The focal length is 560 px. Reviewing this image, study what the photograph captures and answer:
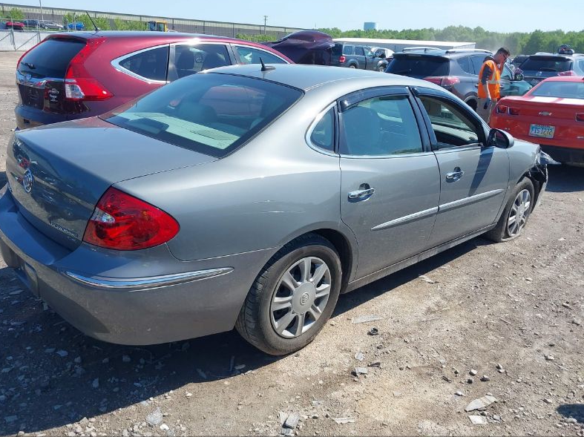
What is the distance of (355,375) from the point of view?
3.32 meters

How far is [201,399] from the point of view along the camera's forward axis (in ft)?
9.88

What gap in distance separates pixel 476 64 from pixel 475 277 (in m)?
8.75

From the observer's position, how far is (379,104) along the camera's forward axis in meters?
3.94

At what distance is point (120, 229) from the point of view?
2.65 m

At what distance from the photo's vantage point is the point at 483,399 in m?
3.18

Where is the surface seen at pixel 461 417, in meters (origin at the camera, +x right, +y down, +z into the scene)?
(0.92, 1.07, 3.02)

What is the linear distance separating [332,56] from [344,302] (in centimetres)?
2019

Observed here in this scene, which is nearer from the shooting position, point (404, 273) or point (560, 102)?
point (404, 273)

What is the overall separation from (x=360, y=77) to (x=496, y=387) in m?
2.20

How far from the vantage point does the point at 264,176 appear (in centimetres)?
302

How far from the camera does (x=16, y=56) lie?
98.3ft

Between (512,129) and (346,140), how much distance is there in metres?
5.71

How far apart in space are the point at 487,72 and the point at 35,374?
9340mm

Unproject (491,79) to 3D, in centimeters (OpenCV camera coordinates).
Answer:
(365, -254, 1022)

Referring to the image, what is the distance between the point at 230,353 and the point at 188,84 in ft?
6.32

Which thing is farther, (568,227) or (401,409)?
(568,227)

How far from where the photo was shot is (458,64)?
1161 cm

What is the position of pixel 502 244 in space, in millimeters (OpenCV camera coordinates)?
(2102, 259, 5585)

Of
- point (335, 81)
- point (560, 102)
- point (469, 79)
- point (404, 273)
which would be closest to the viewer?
point (335, 81)

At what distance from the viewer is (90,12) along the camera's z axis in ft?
192

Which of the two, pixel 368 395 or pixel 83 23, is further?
pixel 83 23

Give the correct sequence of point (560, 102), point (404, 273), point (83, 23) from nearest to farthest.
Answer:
point (404, 273) → point (560, 102) → point (83, 23)
